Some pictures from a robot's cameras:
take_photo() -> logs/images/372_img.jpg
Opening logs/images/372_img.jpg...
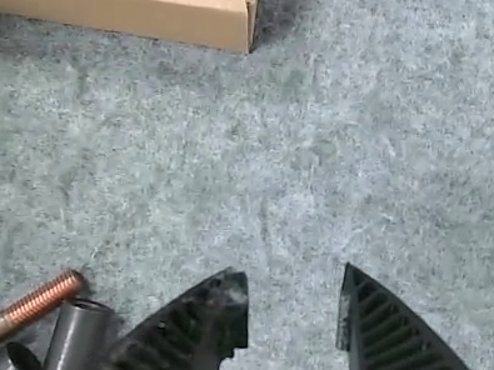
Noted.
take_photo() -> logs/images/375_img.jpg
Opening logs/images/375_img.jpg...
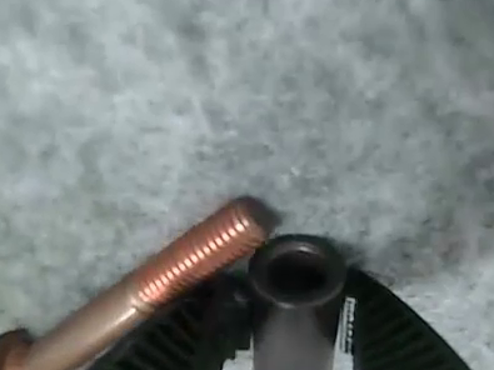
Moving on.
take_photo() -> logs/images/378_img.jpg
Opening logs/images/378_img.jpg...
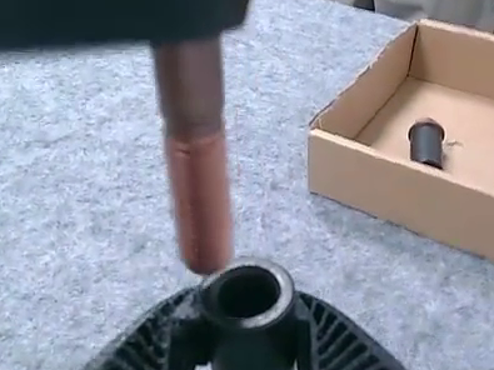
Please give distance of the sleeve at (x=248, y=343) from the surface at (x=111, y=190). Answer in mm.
224 mm

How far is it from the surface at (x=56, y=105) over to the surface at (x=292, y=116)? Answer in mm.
157 mm

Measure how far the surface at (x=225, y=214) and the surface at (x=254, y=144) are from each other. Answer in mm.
249 mm

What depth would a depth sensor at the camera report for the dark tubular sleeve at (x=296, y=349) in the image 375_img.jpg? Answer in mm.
104 mm

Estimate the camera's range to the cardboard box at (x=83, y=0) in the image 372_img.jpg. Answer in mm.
207 mm

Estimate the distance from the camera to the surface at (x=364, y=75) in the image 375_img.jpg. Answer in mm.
83 mm

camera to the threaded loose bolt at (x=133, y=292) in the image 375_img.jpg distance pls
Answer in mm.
111 mm

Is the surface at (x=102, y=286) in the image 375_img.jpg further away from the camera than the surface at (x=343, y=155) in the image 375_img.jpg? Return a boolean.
True

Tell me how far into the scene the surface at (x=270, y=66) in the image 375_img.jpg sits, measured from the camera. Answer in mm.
82 mm

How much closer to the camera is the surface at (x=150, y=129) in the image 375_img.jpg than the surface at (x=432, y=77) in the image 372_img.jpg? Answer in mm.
139 mm

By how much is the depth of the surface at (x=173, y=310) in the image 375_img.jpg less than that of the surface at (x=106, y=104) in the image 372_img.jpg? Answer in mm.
125 mm

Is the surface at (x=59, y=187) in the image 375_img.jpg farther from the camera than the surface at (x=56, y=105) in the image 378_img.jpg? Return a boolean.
False

